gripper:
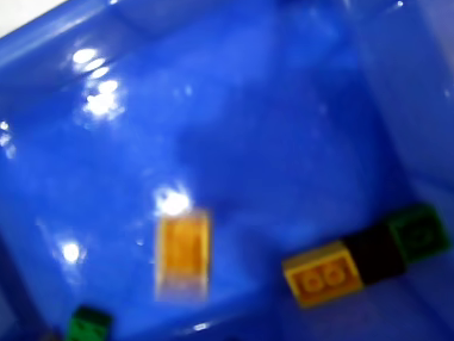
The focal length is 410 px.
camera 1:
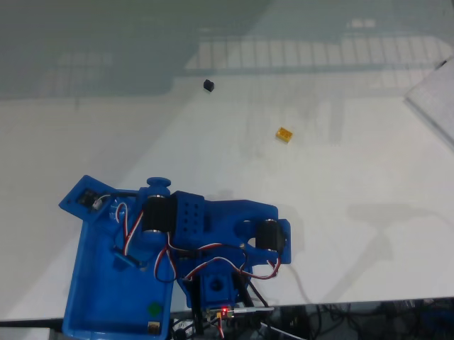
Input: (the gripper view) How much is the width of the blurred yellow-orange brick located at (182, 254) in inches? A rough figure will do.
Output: 1 inch
